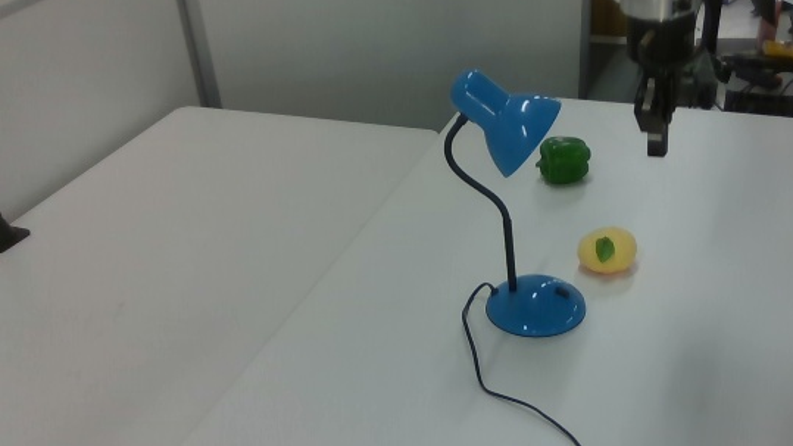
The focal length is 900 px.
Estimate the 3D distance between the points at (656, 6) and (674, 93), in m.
0.13
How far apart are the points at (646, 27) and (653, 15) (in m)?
0.02
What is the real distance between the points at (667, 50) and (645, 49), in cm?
2.4
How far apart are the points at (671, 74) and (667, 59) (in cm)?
5.4
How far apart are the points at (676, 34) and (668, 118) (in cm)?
12.0
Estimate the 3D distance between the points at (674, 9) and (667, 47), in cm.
4.4
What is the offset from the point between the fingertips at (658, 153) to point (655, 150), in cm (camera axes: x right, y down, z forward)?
-0.7, 0.0, -1.5
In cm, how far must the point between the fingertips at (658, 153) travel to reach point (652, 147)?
2.2
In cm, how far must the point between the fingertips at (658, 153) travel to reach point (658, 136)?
3.5
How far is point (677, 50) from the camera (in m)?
0.98
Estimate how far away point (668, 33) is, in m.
0.96
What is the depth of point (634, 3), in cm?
95.1
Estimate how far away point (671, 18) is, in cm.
96.2
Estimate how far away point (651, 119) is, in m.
1.02
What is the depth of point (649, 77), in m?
1.00
